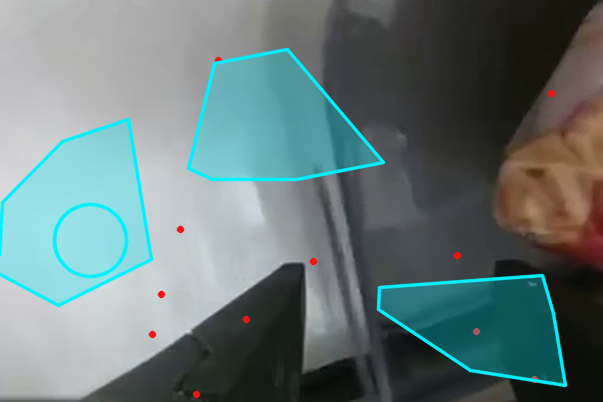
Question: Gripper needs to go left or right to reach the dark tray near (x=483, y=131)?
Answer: I'd say right.

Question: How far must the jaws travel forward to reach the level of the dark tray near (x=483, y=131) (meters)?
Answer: Something like 0.073 m.

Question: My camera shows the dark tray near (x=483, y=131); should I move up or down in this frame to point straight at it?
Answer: Up, toward the dark tray near (x=483, y=131).

